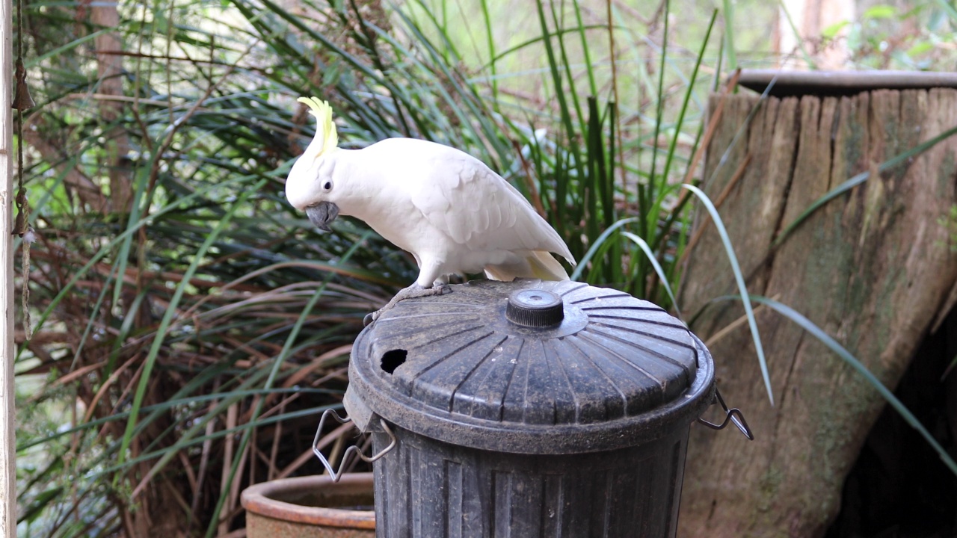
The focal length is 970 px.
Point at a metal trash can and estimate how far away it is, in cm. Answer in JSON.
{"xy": [529, 412], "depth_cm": 101.2}
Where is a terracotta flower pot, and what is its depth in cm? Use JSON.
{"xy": [311, 507], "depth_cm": 143.6}
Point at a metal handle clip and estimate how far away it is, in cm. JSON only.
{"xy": [348, 449], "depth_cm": 108.2}
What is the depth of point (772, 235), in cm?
166.7
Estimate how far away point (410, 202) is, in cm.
129.6
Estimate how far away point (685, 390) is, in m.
1.09
